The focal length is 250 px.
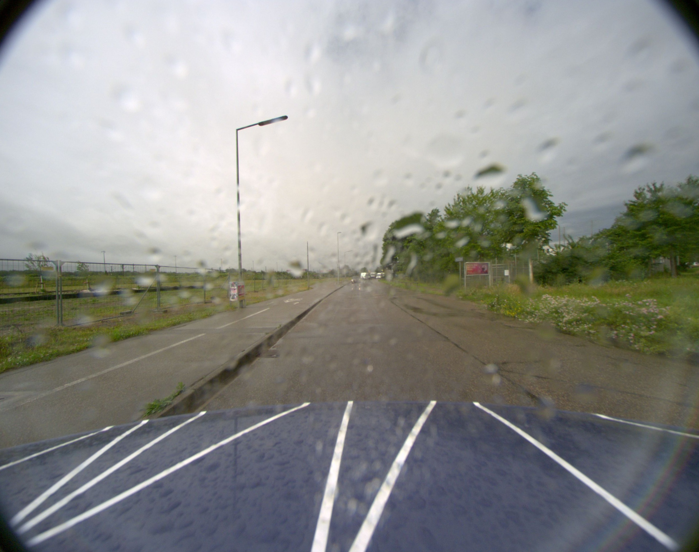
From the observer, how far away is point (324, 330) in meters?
7.62

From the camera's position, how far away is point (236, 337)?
645 centimetres

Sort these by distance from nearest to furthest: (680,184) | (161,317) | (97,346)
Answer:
(97,346) → (161,317) → (680,184)

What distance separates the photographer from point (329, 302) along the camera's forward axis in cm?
1498

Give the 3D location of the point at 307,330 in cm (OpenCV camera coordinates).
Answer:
(-135, 161, 759)

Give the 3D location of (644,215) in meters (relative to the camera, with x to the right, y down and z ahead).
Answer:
(27.20, -5.85, 22.74)

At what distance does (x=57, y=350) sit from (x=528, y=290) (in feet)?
54.4

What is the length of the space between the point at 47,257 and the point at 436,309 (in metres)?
45.1

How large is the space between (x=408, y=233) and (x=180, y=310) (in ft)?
152

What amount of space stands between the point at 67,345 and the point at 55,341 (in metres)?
0.56

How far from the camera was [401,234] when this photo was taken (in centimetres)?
5169

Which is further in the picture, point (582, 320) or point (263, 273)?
point (263, 273)

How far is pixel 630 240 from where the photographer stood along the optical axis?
23686 mm

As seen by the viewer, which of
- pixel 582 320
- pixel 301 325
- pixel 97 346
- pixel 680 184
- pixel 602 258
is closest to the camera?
pixel 97 346

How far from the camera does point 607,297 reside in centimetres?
1084

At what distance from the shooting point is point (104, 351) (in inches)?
211

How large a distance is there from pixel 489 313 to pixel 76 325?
15.4m

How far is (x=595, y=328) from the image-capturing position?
19.0ft

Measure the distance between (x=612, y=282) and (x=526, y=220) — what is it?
5.28m

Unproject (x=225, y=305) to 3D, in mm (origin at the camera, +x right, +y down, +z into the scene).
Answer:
(-6623, 1420, 12954)

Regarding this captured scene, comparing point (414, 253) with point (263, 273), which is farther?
point (414, 253)

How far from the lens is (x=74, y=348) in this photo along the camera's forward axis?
17.5 ft

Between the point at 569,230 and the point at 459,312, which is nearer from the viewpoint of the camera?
the point at 459,312
